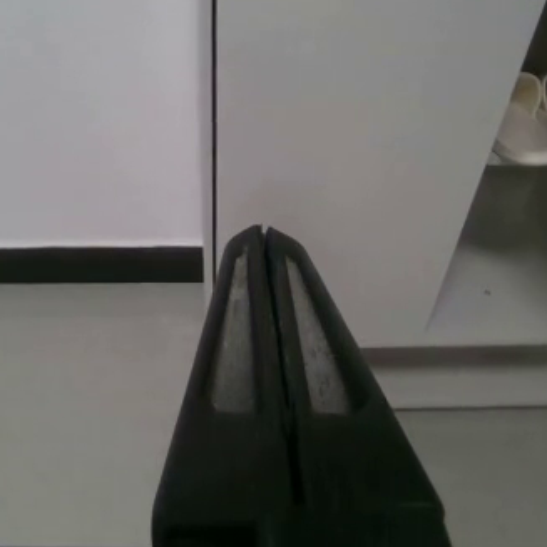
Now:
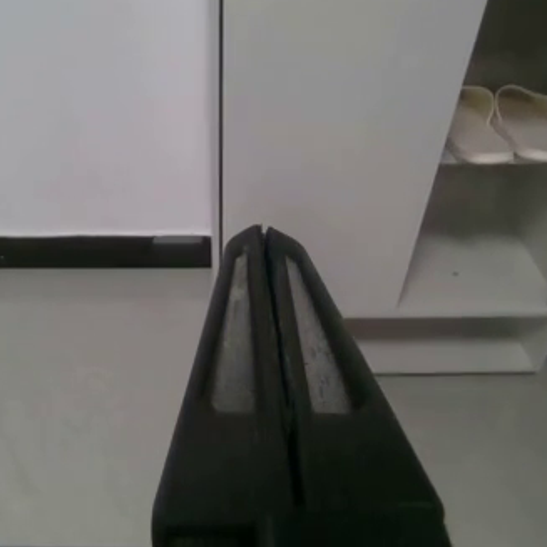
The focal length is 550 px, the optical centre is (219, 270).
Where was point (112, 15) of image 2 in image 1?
out of view
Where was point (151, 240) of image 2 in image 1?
[137, 251]
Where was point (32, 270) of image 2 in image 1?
[0, 286]
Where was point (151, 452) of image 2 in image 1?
[132, 508]
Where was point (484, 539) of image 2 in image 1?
out of view
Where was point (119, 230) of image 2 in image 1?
[98, 240]
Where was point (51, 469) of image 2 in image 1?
[11, 530]
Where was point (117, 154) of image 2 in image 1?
[95, 154]
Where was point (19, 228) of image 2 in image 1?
out of view
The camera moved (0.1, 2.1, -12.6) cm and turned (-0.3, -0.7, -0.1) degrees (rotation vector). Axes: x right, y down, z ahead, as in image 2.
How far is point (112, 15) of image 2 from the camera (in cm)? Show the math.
Match in image 1: out of view, so can't triangulate
Depth by eye ≈ 77.9 cm
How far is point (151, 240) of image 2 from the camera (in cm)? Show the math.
Match in image 1: (137, 251)
Lens distortion: small
Corrected for the turn = (137, 251) rotated by (0.3, 0.7, 0.1) degrees = (144, 248)
Shift in y = 248 - 240 = 8 px, too small to triangulate
Depth by eye ≈ 103.1 cm
